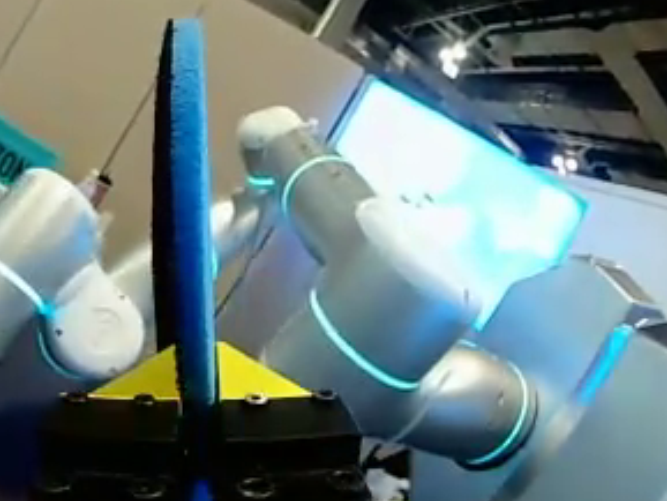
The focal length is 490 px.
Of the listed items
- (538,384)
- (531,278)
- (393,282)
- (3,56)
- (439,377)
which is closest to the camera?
(393,282)

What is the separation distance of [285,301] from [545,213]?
1245mm

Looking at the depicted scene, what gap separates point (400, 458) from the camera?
2.589 meters

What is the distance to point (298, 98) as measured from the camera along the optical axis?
211.2 centimetres

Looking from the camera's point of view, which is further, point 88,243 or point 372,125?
point 372,125

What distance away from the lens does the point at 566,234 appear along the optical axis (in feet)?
5.839

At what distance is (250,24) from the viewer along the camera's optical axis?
2.013 m

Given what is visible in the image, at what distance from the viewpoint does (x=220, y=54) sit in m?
2.017

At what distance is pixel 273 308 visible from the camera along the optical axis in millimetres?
2326

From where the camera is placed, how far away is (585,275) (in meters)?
0.514

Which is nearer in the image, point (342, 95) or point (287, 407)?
point (287, 407)

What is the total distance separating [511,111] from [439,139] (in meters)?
5.817

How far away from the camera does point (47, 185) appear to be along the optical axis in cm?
39.9

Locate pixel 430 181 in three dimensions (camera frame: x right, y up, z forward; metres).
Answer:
(0.391, 0.260, 1.910)

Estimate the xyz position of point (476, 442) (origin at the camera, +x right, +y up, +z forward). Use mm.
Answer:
(156, -199, 466)

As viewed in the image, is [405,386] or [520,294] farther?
[520,294]

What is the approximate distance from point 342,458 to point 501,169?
1902mm

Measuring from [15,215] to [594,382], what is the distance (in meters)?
0.589

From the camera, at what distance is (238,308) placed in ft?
7.511

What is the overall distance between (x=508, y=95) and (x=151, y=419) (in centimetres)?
765.5

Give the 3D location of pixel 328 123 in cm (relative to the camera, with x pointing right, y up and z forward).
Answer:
(-1.2, 56.6, 215.5)

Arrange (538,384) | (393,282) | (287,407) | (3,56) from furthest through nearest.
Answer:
(3,56)
(538,384)
(393,282)
(287,407)

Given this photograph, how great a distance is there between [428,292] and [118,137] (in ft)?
6.590
